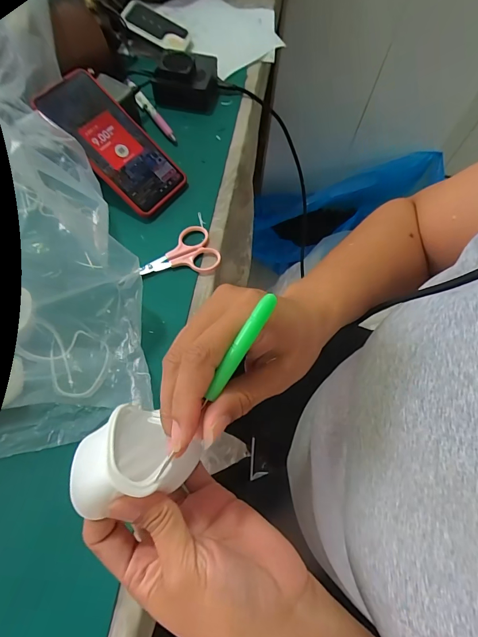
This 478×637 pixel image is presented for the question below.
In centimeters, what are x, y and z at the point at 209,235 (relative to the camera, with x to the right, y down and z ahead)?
(-3.4, -9.7, 41.6)

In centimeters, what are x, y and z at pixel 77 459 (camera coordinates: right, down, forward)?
(-8.5, 7.5, 18.9)

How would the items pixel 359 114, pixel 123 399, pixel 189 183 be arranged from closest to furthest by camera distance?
pixel 123 399 < pixel 189 183 < pixel 359 114

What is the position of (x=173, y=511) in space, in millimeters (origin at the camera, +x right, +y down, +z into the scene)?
(-36, 106, 195)

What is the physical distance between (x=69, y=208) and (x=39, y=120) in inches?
3.50

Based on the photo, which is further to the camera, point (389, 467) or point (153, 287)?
point (153, 287)

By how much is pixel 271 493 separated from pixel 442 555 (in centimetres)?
40.9

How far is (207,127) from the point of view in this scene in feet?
1.60

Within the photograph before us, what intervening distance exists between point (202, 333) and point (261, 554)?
0.410 feet

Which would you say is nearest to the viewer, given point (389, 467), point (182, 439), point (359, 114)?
point (182, 439)

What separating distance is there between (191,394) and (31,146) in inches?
14.26

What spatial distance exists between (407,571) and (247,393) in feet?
0.38

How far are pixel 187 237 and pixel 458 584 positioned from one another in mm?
366

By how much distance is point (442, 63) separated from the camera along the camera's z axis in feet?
3.13

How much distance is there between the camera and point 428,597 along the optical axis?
16.5 centimetres

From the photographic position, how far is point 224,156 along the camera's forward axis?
475mm

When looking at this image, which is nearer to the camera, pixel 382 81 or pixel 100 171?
pixel 100 171

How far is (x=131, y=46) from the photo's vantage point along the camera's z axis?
1.752 feet

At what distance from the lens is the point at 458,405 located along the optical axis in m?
0.18

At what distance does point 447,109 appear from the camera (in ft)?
3.81

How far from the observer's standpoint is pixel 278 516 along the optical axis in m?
0.52

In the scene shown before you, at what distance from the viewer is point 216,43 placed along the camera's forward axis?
0.61 meters

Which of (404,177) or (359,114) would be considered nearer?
(359,114)
